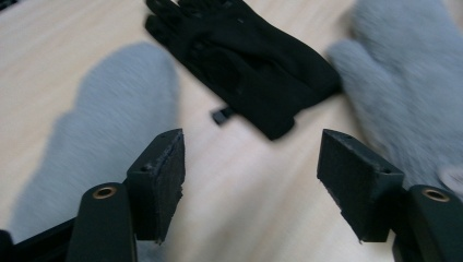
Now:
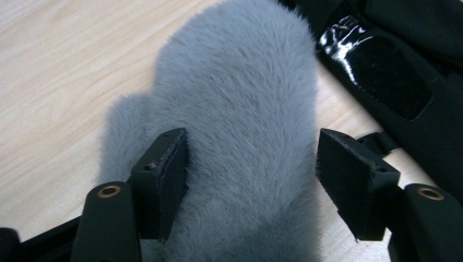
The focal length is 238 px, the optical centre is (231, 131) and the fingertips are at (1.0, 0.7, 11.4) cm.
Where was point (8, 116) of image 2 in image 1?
out of view
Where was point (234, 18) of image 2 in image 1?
[126, 55]
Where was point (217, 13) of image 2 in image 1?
[117, 53]
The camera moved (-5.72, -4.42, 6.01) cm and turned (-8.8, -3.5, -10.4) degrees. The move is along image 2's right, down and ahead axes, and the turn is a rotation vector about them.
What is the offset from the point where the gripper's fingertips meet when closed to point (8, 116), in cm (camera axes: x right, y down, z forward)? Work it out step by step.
In image 1: out of view, so can't triangulate
Depth by eye ~ 13.6 cm
Right of the camera ~ -12.9 cm
Down from the camera ~ -0.9 cm
Offset = (right, down, depth) - fingertips = (-12.9, -0.9, 13.6) - (1.0, 0.7, 11.4) = (-13.9, -1.6, 2.2) cm
Would closing now pinch that exact spot? no
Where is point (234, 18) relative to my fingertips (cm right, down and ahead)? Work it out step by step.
In image 1: (126, 55)
Lens distortion: small
Corrected for the turn = (126, 55) rotated by (8.8, 3.5, 10.4) degrees = (156, -3)
Disparity in x = 156 - 234 = -78 px
Pixels from centre = 156 - 231 = -75 px
Depth = (focal length * move right - pixels from centre * move ahead) / disparity = (238 * (-5.72) - (-75) * 6.01) / (-78) = (-1361.36 - (-450.75)) / (-78) = -910.61 / (-78) = 11.7 cm
Right of the camera = (x - centre x) * depth / focal length = (234 - 231) * 11.7 / 238 = 0.1 cm
Down from the camera = (y - centre y) * depth / focal length = (18 - 131) * 11.7 / 238 = -5.6 cm
Offset = (right, down, depth) - fingertips = (0.1, -5.6, 11.7) - (1.0, 0.7, 11.4) = (-0.9, -6.3, 0.3) cm
Would closing now pinch that exact spot? no
